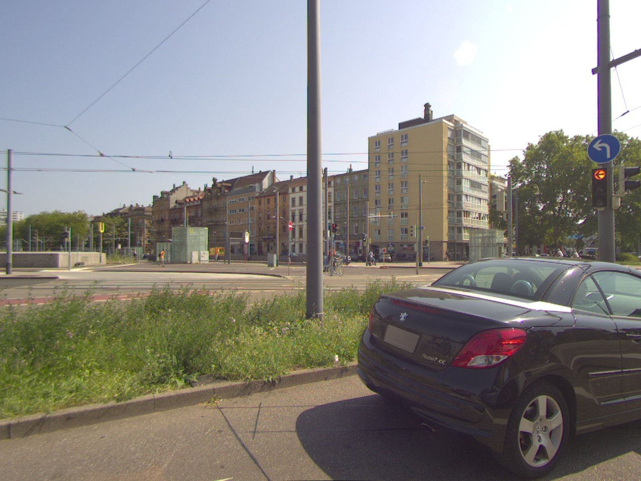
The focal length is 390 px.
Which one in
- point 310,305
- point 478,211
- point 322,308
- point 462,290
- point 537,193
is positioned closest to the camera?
point 462,290

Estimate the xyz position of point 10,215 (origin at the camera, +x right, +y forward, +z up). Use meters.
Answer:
(-18.38, 24.03, 1.44)

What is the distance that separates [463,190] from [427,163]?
800 centimetres

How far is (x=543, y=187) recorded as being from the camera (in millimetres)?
59117

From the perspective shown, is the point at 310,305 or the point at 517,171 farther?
the point at 517,171

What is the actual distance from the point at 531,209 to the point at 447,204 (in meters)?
13.1

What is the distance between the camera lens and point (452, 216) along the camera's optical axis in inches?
2685

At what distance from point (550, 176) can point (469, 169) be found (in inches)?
580

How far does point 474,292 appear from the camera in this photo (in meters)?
3.05

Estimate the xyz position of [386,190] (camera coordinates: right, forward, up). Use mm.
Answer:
(12484, 73318, 9041)

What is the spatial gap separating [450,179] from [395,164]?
10199 mm

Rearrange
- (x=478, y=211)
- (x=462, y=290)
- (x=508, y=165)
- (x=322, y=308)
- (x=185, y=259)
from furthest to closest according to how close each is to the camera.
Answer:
(x=478, y=211) > (x=508, y=165) > (x=185, y=259) > (x=322, y=308) > (x=462, y=290)

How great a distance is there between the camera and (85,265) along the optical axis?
118 feet

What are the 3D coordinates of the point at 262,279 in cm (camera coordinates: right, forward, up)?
(-284, 1950, -183)

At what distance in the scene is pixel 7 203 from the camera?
24.0 metres

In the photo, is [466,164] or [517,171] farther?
[466,164]

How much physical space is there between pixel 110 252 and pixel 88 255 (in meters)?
15.1

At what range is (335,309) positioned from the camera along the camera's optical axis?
785 centimetres

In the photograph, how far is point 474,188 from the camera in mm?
71464

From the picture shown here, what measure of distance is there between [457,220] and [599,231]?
21261 mm

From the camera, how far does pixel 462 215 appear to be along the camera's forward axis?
2679 inches

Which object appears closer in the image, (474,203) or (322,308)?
(322,308)

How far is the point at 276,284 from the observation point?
16.1 m
